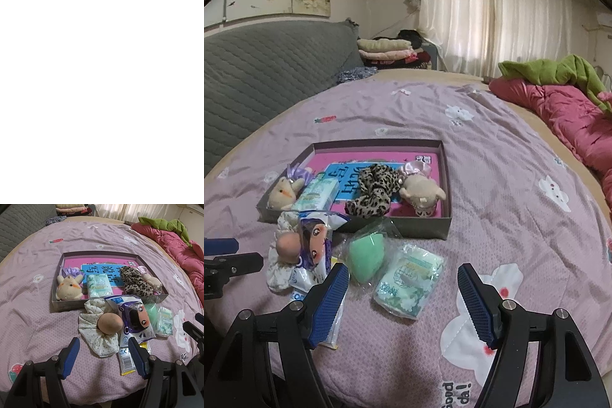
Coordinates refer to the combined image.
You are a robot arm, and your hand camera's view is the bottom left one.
[request] Would you mind estimating how wide the sponge at (109, 323) is?
[reply] 4.2 centimeters.
